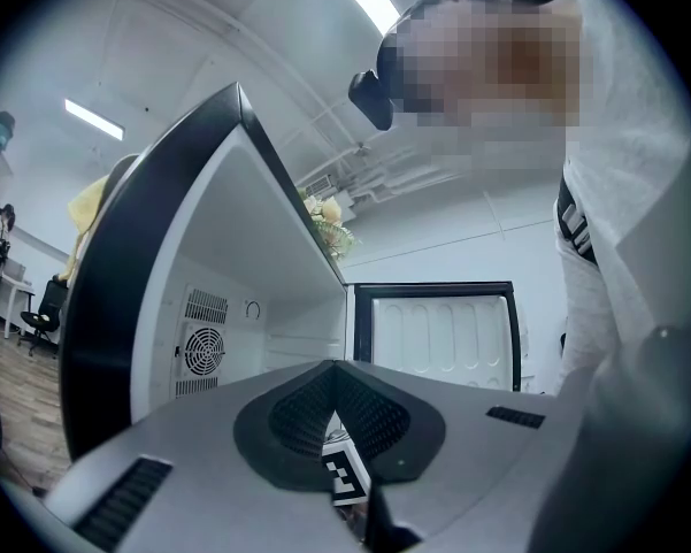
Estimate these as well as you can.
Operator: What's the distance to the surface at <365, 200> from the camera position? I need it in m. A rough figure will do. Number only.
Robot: 2.62
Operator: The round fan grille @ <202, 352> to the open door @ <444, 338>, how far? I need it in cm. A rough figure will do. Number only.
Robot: 48
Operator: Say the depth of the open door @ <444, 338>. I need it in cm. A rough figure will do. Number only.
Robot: 35
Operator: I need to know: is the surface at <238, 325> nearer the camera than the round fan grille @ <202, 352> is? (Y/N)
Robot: N
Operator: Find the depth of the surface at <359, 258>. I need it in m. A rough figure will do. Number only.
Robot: 2.59
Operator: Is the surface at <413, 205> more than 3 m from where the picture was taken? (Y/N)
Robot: N
